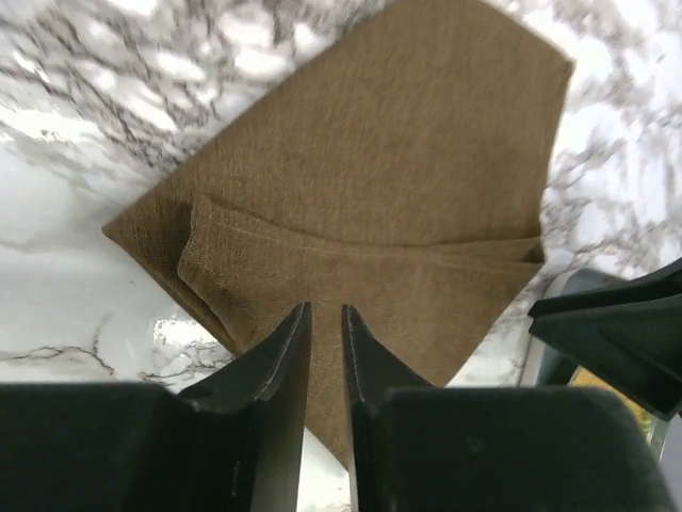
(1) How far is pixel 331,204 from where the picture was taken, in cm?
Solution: 22.8 cm
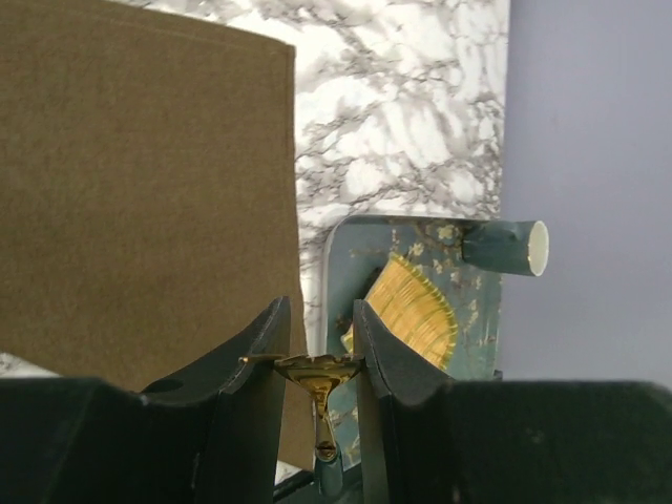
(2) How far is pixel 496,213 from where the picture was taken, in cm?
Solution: 76.0 cm
